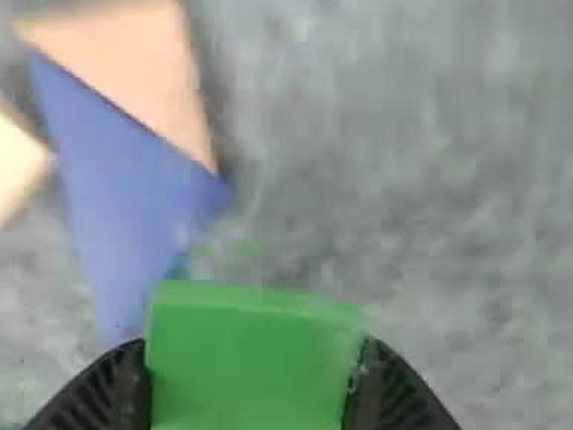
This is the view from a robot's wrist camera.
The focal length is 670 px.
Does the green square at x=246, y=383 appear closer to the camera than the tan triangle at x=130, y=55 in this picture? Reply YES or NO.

YES.

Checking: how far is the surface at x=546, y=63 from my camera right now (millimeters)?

155 mm.

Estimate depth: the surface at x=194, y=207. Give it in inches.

6.2 in.

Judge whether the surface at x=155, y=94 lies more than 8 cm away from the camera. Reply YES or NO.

YES.

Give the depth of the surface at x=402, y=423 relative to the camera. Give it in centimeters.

10.6 cm.

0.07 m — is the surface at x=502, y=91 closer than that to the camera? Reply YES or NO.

NO.

